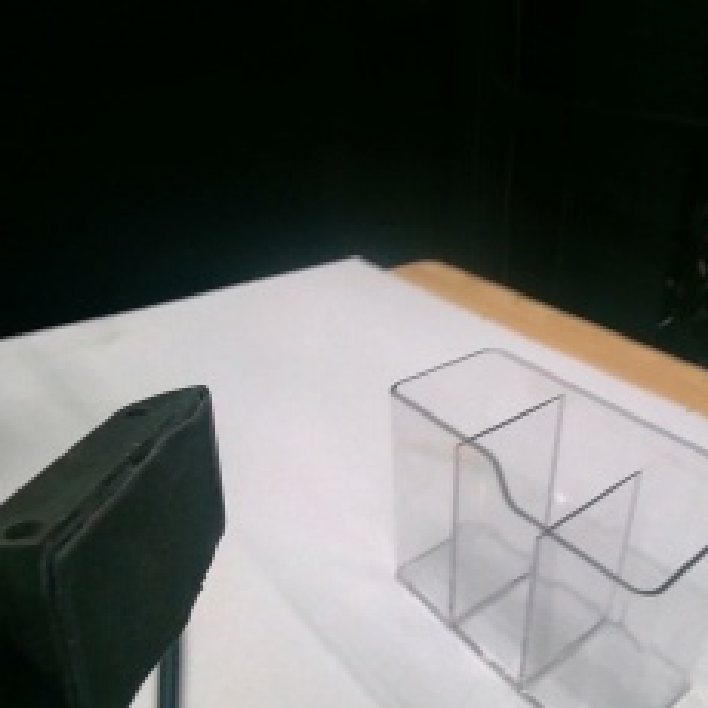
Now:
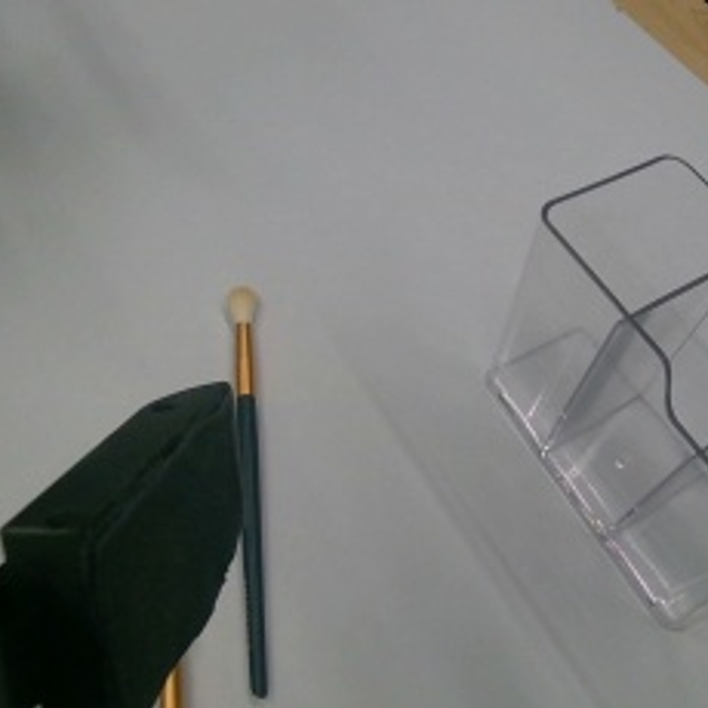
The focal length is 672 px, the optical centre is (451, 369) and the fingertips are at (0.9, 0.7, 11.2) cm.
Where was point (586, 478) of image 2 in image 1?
[497, 640]
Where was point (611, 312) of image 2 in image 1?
[452, 442]
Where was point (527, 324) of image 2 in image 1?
[422, 523]
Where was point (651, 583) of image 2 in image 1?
out of view
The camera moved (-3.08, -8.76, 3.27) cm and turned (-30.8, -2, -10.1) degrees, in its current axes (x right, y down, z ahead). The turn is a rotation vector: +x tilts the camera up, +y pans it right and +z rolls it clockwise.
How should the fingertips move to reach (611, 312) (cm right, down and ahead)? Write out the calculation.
Match in image 1: (452, 442)
Lens distortion: small
Without the rotation = (452, 442) rotated by (30.8, 2, 10.1) degrees = (498, 65)
Shift in y = 65 - 312 = -247 px
Pixels from centre = 65 - 369 = -304 px
Depth = (focal length * move down - pixels from centre * move ahead) / shift = (672 * (-8.76) - (-304) * 3.27) / (-247) = (-5886.72 - (-994.08)) / (-247) = -4892.64 / (-247) = 19.8 cm
Right of the camera = (x - centre x) * depth / focal length = (611 - 451) * 19.8 / 672 = 4.7 cm
Down from the camera = (y - centre y) * depth / focal length = (312 - 369) * 19.8 / 672 = -1.7 cm
Offset = (right, down, depth) - fingertips = (4.7, -1.7, 19.8) - (0.9, 0.7, 11.2) = (3.8, -2.4, 8.6) cm
Between the fingers? no
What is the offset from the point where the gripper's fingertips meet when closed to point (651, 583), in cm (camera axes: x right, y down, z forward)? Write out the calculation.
Match in image 1: out of view, so can't triangulate
Depth ~ 24.1 cm
Right of the camera = (x - centre x) * depth / focal length = (651 - 451) * 24.1 / 672 = 7.2 cm
Down from the camera = (y - centre y) * depth / focal length = (583 - 369) * 24.1 / 672 = 7.7 cm
Offset = (right, down, depth) - fingertips = (7.2, 7.7, 24.1) - (0.9, 0.7, 11.2) = (6.3, 7.0, 12.9) cm
Between the fingers? no
